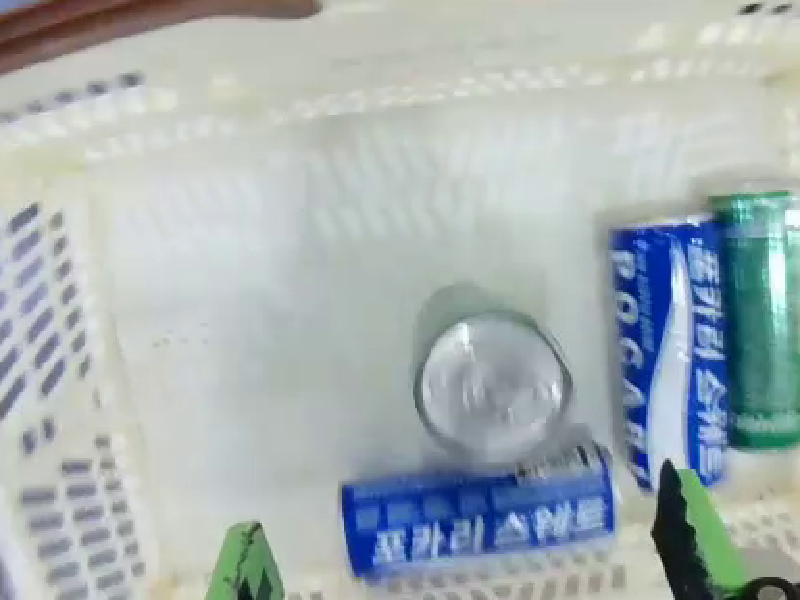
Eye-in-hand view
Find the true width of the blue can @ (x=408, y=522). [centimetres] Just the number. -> 3.9
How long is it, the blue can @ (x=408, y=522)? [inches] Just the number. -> 5.0
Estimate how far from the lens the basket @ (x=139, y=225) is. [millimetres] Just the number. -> 334
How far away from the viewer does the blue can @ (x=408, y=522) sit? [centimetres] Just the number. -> 31.7
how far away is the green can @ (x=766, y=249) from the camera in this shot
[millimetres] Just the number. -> 298
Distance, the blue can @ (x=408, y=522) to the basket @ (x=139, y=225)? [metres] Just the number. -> 0.200
